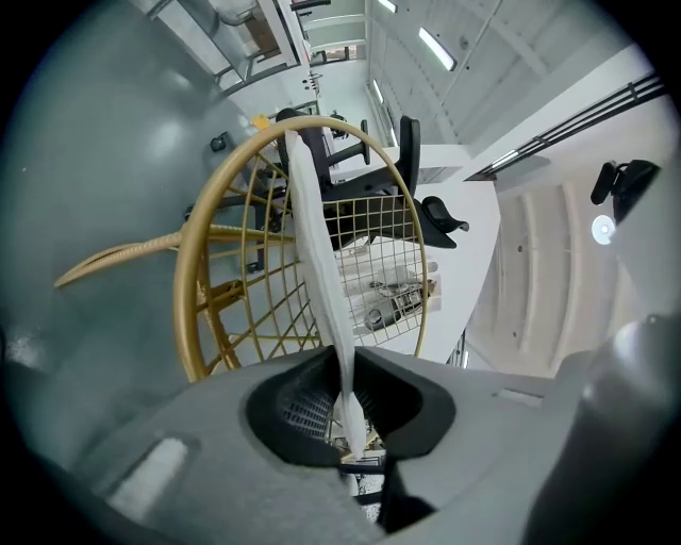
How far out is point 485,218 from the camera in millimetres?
2447

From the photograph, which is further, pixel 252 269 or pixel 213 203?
pixel 252 269

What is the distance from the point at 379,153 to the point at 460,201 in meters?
3.25

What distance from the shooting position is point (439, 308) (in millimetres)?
2633

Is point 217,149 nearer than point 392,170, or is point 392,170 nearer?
point 392,170

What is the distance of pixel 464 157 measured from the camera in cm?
159.4

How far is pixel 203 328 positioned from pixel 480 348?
682.0 centimetres

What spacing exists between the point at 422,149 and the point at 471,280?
2440 millimetres

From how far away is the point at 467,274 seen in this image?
8.415ft

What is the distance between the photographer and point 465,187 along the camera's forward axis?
246.5 centimetres

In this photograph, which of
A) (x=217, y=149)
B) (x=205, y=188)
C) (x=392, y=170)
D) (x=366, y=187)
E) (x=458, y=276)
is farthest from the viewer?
(x=458, y=276)

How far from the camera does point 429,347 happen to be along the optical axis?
2.85 m

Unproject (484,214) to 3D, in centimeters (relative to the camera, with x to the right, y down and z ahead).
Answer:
(276.8, -108.8, 244.7)

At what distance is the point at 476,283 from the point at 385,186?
3.35 meters

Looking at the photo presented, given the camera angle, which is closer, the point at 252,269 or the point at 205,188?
the point at 205,188

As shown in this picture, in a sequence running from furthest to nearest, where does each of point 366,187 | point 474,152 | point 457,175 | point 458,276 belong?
point 458,276, point 457,175, point 474,152, point 366,187

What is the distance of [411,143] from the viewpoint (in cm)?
29.3

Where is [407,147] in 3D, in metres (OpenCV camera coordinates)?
(0.151, -0.289, 0.310)

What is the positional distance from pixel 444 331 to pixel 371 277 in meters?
2.04

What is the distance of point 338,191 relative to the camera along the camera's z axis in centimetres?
40.4

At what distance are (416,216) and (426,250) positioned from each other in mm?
2472

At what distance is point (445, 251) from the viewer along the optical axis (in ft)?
8.32

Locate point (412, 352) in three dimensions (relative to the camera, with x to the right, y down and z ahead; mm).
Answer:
(1386, 1647, 2853)
